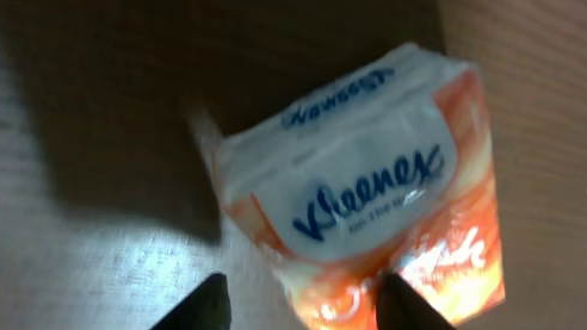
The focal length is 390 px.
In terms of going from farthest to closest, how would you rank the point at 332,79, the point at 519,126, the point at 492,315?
1. the point at 492,315
2. the point at 519,126
3. the point at 332,79

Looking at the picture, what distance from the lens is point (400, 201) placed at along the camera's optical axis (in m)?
0.082

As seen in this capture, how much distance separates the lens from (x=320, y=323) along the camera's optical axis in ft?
0.302

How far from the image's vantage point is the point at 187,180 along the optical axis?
3.74 inches

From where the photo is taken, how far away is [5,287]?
9.4 centimetres

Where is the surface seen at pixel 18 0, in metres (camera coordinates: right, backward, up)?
(-0.049, -0.069, 0.030)

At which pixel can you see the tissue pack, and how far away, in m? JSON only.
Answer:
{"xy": [363, 200], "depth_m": 0.080}

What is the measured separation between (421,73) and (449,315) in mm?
67

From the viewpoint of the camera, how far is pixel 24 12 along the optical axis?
0.070 meters

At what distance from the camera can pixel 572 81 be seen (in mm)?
118

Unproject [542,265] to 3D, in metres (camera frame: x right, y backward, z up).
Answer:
(0.104, -0.159, -0.042)

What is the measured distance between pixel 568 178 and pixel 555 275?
0.054 m

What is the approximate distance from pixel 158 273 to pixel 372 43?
82mm

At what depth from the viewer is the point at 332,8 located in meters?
0.086

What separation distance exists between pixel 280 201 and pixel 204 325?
0.028 metres

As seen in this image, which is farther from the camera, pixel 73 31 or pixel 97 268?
pixel 97 268

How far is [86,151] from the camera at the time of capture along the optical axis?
0.085m

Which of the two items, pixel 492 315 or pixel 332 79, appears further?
pixel 492 315
